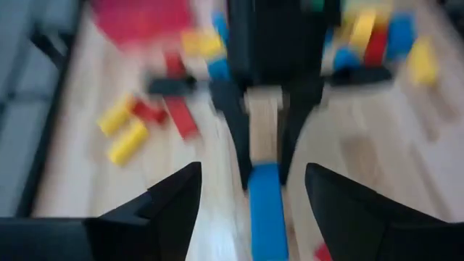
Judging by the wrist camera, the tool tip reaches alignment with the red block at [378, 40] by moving up.
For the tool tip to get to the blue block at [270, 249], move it 13mm to the right, 70mm down and 22mm forward.
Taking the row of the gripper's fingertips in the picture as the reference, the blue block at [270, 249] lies below it.
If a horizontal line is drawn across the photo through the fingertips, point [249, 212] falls below it.
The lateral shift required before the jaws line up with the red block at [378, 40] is 232mm to the right.
